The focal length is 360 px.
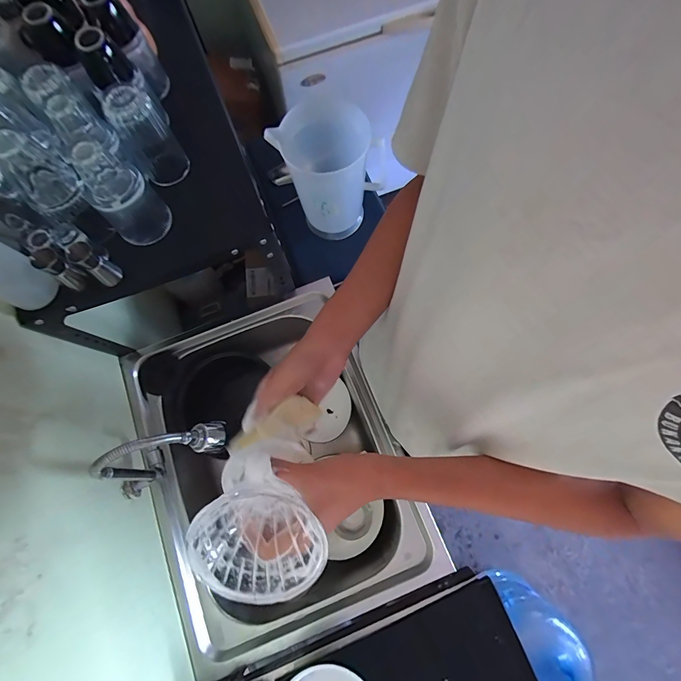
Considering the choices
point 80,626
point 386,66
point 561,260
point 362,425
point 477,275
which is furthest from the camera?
point 386,66

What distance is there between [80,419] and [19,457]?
0.127 m

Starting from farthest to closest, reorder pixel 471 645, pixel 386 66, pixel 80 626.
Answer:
pixel 386 66
pixel 471 645
pixel 80 626

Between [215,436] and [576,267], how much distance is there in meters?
0.513

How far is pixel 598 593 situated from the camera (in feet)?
4.514

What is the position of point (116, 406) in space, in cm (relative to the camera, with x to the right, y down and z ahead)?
(-43.5, 12.8, 70.8)

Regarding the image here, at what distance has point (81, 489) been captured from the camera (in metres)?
0.546

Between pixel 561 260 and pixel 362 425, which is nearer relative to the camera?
pixel 561 260

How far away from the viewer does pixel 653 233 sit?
0.539 feet

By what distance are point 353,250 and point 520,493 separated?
0.621 metres

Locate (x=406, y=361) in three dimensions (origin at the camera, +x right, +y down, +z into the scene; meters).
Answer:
(0.076, 0.024, 0.423)

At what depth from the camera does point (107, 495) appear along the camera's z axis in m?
0.596

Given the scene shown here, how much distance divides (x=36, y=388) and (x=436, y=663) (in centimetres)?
77.8

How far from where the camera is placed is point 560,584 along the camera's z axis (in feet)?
4.481

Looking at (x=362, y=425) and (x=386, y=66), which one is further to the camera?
(x=386, y=66)

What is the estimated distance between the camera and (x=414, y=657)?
61.3 centimetres

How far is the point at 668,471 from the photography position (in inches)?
8.21

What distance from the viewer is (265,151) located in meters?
0.872

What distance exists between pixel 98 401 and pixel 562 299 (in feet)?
2.444

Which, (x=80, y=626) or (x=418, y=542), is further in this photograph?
(x=418, y=542)

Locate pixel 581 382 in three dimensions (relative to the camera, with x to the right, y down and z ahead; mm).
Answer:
(147, 25, 222)

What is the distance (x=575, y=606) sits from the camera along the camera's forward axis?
4.450ft

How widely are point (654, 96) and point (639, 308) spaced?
0.300 feet
